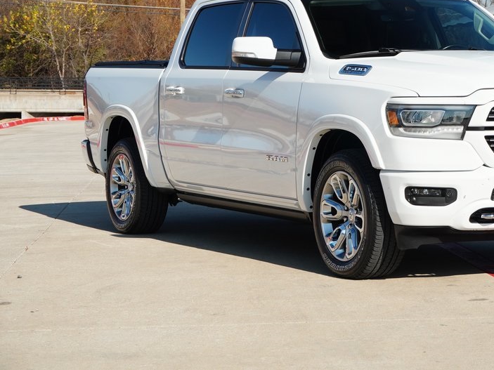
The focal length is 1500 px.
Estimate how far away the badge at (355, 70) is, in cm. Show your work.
Edge pixels: (341, 68), (369, 70)
Real size ≈ 17.7 cm
Apparent size = √((369 − 341)² + (70 − 68)²) = 28 px
Depth = focal length × real size / apparent size = 1500 × 17.7 / 28 = 948.2 cm
